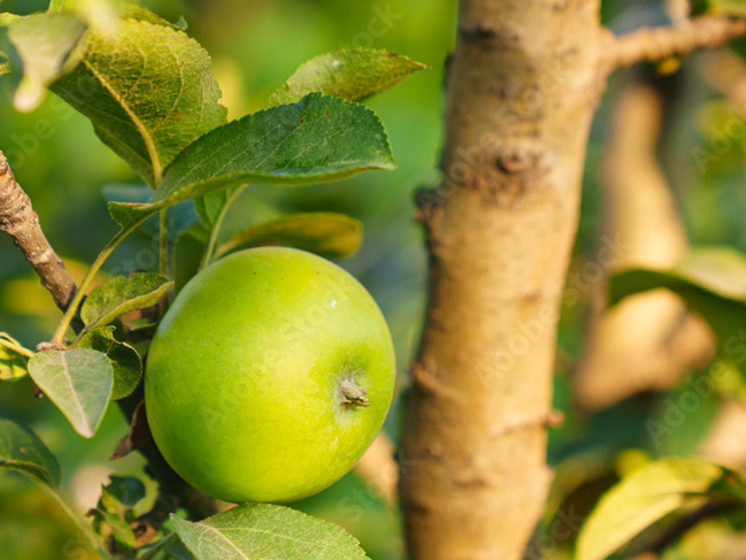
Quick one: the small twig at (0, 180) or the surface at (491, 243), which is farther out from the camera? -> The surface at (491, 243)
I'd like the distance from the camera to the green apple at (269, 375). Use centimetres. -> 25.1 centimetres
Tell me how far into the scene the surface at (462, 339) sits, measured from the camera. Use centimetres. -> 32.7 centimetres
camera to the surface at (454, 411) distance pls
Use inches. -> 13.1 inches
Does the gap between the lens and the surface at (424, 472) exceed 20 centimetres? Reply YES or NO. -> YES
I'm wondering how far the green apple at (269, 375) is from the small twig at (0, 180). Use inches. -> 3.0 inches
